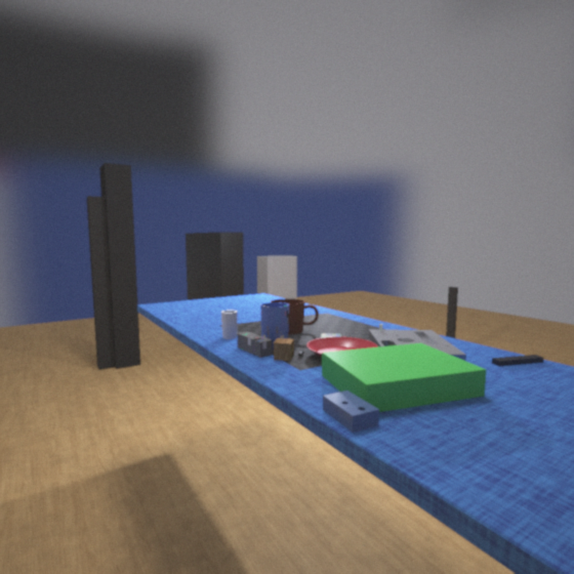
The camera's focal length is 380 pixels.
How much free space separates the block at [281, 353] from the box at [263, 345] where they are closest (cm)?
approx. 1.1 cm
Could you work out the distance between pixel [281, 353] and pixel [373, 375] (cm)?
approx. 26.9 cm
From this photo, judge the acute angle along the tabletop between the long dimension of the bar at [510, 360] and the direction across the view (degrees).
approx. 13 deg
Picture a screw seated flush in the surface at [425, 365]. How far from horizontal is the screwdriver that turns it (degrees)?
approx. 90 deg
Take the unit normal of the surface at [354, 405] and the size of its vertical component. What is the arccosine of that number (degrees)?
approx. 1 deg
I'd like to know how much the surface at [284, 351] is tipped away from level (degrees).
approx. 90 deg
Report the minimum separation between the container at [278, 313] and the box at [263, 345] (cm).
approx. 1.4 cm
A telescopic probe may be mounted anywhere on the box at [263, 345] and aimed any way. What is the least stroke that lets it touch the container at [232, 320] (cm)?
approx. 7.9 cm
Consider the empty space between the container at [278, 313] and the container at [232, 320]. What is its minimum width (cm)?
approx. 9.8 cm
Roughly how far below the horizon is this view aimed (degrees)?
approx. 7 deg
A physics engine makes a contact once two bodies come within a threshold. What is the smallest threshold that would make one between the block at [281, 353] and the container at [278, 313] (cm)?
approx. 3.5 cm
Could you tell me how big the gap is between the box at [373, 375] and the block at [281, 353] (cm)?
approx. 10.8 cm
